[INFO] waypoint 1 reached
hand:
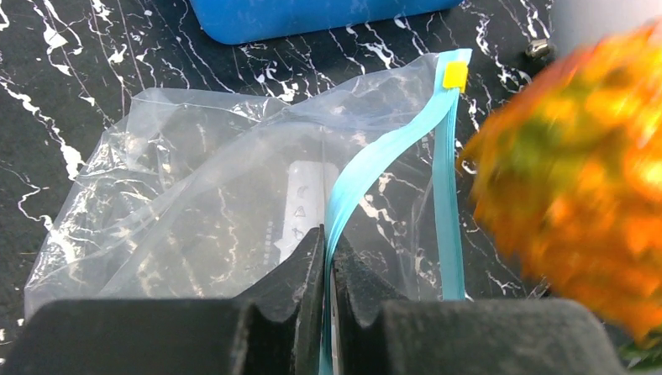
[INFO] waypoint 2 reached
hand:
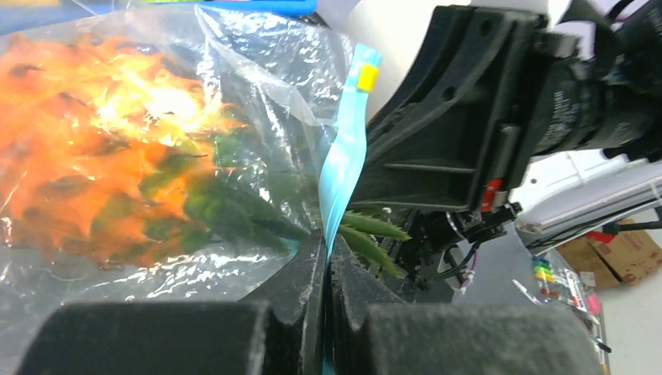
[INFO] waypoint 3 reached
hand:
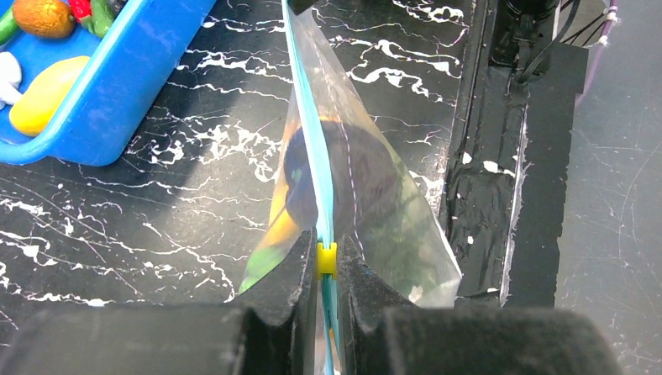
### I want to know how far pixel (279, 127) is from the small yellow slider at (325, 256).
0.330 meters

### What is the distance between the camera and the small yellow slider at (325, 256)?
0.130 meters

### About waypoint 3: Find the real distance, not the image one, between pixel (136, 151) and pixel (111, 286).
0.160 meters

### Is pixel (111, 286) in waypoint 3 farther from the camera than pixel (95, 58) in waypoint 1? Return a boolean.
true

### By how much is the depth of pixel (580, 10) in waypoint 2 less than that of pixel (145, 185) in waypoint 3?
0.260 meters

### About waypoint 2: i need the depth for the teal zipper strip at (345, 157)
0.141 meters

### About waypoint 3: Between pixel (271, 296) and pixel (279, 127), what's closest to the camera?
pixel (271, 296)

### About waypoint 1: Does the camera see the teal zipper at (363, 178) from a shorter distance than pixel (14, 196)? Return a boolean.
true

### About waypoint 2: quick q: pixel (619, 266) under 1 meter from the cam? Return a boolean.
false

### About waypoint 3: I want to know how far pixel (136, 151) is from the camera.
0.441 meters

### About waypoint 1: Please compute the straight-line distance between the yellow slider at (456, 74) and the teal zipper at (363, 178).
0.067 meters

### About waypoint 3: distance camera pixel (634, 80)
0.436 meters

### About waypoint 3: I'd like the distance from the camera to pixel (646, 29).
0.452 meters

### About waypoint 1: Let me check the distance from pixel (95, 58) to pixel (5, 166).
0.112 meters

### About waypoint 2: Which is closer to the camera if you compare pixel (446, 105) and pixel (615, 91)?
pixel (446, 105)

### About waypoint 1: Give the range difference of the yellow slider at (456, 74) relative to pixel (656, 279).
0.048 meters

